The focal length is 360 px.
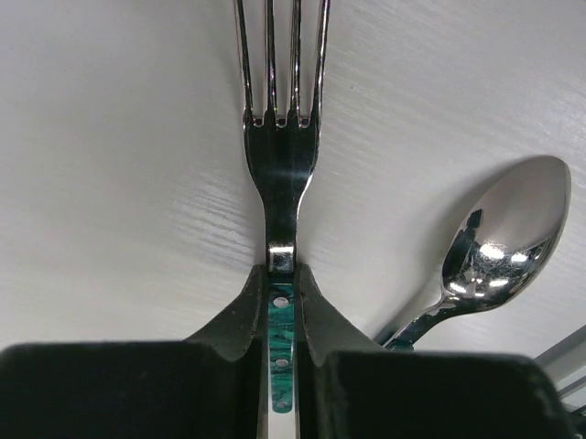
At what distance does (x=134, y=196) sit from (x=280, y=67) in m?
0.069

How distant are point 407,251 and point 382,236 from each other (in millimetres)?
14

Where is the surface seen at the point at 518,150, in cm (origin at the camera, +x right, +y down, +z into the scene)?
(7.7, -2.5, 12.1)

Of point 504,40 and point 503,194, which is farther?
point 503,194

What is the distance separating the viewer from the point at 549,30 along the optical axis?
0.100 meters

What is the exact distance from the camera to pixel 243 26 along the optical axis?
97 millimetres

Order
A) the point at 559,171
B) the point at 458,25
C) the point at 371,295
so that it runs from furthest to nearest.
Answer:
the point at 371,295
the point at 559,171
the point at 458,25

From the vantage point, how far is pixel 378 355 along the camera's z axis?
0.033 m

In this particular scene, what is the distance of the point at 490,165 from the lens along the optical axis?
4.87 inches

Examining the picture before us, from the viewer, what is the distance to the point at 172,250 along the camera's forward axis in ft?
0.471

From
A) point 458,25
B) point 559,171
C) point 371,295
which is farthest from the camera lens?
point 371,295

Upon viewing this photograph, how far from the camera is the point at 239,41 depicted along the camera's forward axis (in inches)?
3.91

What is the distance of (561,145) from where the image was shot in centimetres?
12.0

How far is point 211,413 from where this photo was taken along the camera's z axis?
0.103 ft

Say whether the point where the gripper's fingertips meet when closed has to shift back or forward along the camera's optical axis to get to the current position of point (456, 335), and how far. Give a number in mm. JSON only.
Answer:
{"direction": "forward", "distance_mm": 33}

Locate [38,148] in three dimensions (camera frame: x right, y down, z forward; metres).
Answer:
(-0.084, -0.024, 0.117)

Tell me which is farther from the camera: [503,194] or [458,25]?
[503,194]

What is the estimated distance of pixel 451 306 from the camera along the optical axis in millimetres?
151

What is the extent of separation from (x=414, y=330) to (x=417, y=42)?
0.122 m

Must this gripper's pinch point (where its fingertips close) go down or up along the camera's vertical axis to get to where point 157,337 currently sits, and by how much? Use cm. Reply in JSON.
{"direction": "down", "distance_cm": 3.6}

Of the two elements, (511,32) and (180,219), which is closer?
(511,32)

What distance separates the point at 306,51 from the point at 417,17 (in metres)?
0.031

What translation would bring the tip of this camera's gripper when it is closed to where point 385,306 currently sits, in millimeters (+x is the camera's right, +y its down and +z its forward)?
(46, 19, 17)

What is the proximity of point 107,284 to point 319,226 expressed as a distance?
0.095 metres

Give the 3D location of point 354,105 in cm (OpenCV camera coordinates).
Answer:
(1.9, -3.6, 11.0)

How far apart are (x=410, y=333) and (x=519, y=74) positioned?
0.115 meters

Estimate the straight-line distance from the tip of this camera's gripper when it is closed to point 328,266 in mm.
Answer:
19
